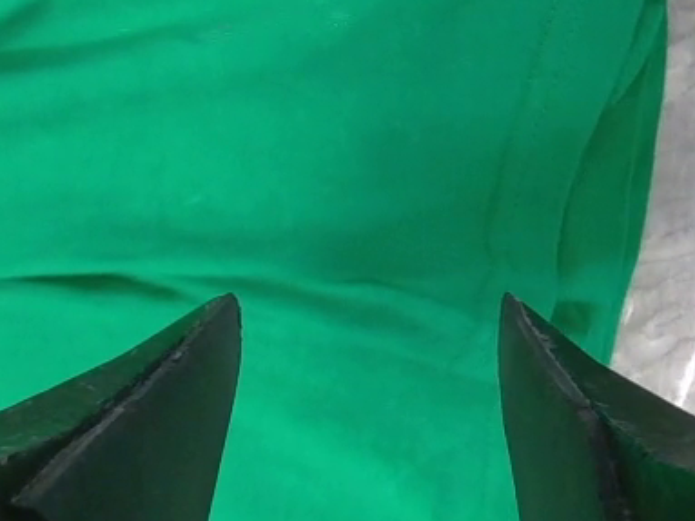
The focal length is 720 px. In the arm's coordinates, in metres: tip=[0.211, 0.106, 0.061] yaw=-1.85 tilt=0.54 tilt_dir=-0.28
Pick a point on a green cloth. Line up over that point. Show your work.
Green cloth: pixel (367, 115)
Spot straight below the gripper: (374, 232)
Offset right in the picture ≈ -0.001 m
Offset up in the picture ≈ 0.032 m
Picture right, in the arm's axes = (cos(yaw), sin(yaw)) = (cos(-1.85), sin(-1.85)) = (-0.276, -0.961)
Picture up, in the arm's axes = (-sin(yaw), cos(yaw)) = (0.961, -0.276)
Move = offset right × picture right + offset up × picture up = -0.001 × (-0.276, -0.961) + 0.032 × (0.961, -0.276) = (0.031, -0.008) m
New position = tip + move = (0.211, 0.106) + (0.031, -0.008) = (0.242, 0.098) m
Length of the move = √(0.031² + (-0.008)²) = 0.032 m
Lined up already (within 0.02 m)? 0.032 ≥ 0.02, so no
